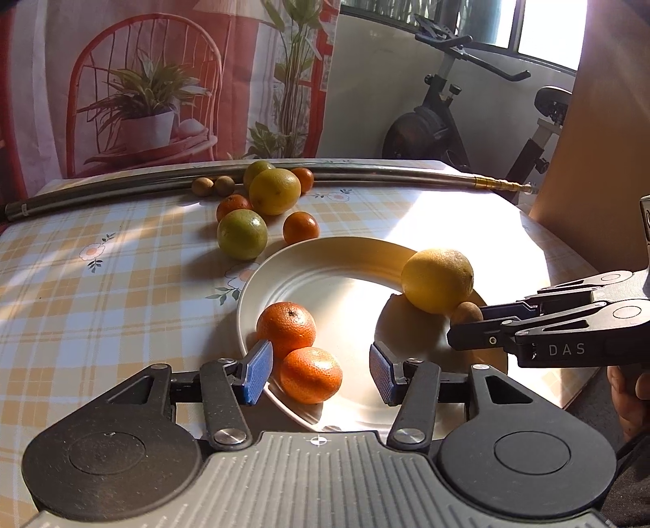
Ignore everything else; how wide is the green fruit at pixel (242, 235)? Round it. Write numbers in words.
Four centimetres.
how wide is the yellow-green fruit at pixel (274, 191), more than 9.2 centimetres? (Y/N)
N.
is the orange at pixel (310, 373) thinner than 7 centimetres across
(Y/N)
Y.
